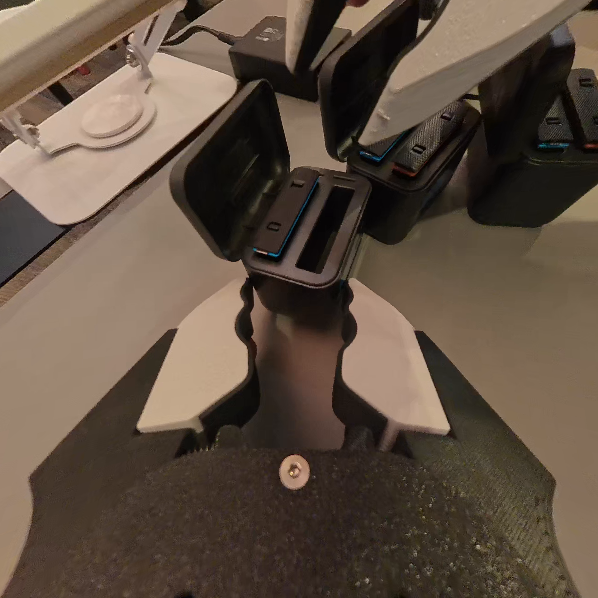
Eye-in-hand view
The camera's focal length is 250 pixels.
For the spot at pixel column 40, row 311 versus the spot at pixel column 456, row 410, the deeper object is the spot at pixel column 40, row 311.
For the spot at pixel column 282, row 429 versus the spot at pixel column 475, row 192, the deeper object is the spot at pixel column 475, row 192.
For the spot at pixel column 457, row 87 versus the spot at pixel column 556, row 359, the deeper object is the spot at pixel column 556, row 359.
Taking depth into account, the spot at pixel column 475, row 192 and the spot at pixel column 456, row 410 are 15.6 centimetres apart.
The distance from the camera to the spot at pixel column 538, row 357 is 13.6 centimetres.
